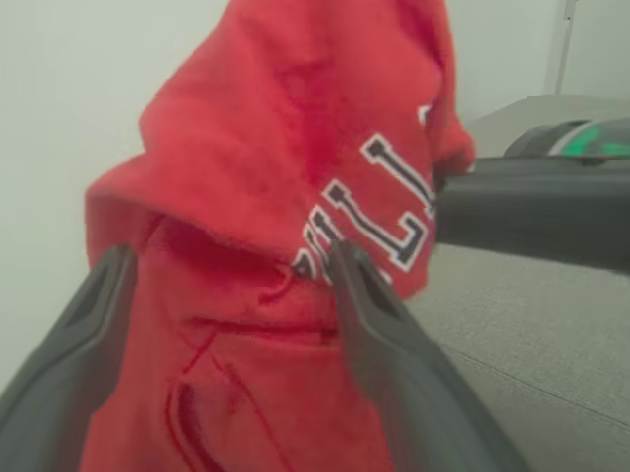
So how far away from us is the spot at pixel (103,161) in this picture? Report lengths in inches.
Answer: Roughly 23.7in.
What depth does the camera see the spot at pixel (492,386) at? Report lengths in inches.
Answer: Roughly 17.8in.
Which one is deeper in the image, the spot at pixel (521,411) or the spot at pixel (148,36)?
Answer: The spot at pixel (148,36).
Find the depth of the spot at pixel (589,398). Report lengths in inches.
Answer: Roughly 16.9in.
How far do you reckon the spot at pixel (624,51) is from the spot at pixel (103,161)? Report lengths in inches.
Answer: Roughly 41.8in.
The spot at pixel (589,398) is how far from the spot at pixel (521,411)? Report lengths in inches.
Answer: Roughly 2.1in.
